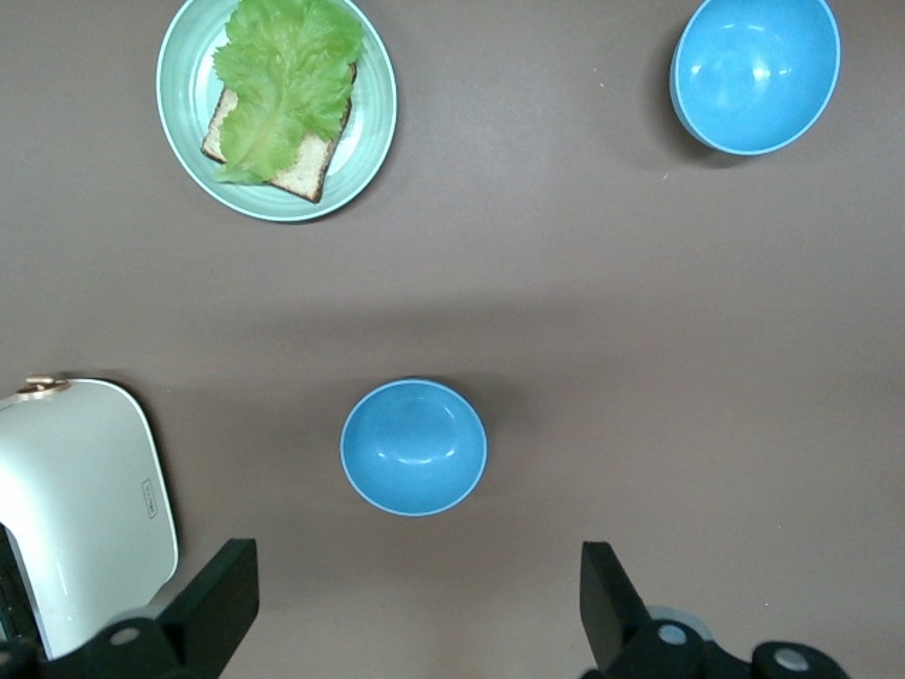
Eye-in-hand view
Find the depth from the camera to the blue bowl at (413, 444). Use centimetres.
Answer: 55.3 centimeters.
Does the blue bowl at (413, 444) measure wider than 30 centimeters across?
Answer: No
